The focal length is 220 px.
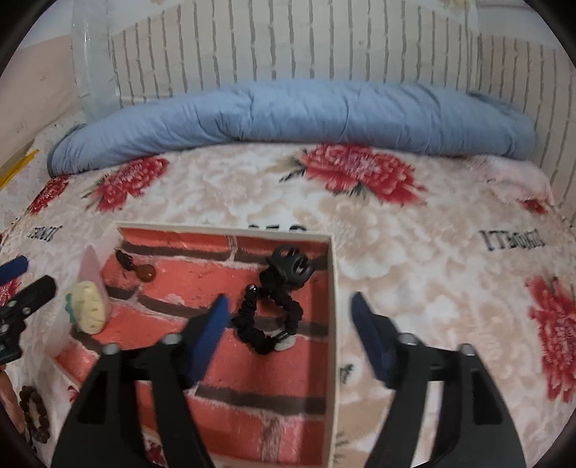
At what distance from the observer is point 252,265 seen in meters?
0.256

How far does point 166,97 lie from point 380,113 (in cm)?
93.4

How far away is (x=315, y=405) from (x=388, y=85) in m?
0.791

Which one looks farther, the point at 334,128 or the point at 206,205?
the point at 334,128

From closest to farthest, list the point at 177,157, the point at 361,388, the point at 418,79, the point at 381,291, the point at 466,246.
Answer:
1. the point at 361,388
2. the point at 381,291
3. the point at 466,246
4. the point at 177,157
5. the point at 418,79

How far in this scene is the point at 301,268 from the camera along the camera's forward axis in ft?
0.730

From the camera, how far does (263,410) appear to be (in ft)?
0.468

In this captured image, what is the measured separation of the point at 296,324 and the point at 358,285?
0.084 metres

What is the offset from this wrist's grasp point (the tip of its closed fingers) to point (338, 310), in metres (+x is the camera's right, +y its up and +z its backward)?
(0.041, -0.027, -0.051)

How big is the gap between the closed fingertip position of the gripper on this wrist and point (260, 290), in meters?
0.095

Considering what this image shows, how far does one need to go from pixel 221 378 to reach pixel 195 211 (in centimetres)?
25.6

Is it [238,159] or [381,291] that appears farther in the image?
[238,159]

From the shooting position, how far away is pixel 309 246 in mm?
258

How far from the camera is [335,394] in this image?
0.423 ft

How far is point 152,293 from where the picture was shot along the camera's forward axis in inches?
8.74

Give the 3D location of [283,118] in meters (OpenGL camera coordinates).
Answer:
(-0.014, 0.290, -0.492)

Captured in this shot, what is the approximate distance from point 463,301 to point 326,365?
0.183 m

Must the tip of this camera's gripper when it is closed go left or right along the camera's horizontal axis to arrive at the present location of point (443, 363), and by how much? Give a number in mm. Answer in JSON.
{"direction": "right", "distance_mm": 51}

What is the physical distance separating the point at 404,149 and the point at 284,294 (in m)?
0.523

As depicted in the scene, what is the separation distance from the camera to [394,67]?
66.9cm

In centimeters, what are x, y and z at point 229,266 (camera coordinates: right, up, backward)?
(-7.0, -3.5, -25.5)

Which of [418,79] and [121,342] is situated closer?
[121,342]

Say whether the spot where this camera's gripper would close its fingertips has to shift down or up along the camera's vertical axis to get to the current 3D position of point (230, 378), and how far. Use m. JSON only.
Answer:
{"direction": "down", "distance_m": 0.090}

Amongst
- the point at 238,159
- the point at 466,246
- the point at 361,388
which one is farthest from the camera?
the point at 238,159

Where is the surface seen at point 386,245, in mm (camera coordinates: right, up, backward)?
(124, -12, -263)

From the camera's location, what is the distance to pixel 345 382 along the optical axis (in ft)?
0.525

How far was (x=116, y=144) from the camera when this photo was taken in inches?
19.78
